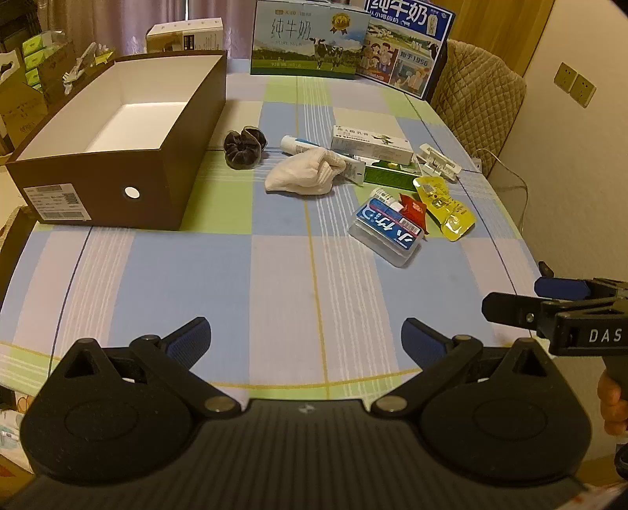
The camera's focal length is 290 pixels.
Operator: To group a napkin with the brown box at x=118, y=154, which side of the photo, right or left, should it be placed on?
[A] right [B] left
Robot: [B]
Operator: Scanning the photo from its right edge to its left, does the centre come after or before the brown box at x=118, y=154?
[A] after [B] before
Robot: [B]
